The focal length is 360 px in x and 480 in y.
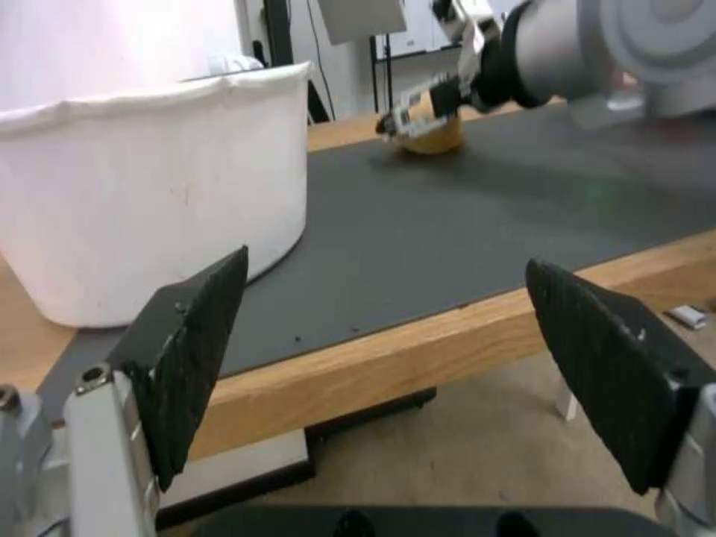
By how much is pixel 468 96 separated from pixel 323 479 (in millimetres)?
938

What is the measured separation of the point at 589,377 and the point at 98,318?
0.244 metres

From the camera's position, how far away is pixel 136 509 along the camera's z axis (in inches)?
2.25

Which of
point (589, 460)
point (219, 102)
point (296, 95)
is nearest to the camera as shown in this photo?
point (219, 102)

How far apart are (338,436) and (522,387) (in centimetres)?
65.2

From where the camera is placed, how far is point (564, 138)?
0.431 metres

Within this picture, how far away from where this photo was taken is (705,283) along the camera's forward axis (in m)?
0.224

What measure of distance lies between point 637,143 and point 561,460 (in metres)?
0.902

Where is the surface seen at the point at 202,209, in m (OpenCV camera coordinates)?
(-0.085, -0.025, 0.200)

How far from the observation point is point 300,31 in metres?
2.679

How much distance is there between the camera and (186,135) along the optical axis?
0.182 meters

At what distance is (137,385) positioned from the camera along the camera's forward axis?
0.076m

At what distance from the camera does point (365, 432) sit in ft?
3.881

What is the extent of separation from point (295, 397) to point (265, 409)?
1.6cm

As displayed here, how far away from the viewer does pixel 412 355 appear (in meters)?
0.191

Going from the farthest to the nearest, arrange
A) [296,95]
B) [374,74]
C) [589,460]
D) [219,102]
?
[374,74] → [589,460] → [296,95] → [219,102]

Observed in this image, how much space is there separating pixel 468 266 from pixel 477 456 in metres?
0.998

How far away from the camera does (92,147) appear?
0.169 m

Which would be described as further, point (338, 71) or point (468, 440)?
point (338, 71)

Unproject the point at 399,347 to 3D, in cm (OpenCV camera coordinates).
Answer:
(2.2, 3.0, 18.9)

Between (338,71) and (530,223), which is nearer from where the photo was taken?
(530,223)

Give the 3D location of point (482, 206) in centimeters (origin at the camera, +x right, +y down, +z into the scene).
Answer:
(10.5, -4.0, 30.3)

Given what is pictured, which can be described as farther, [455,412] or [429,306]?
[455,412]
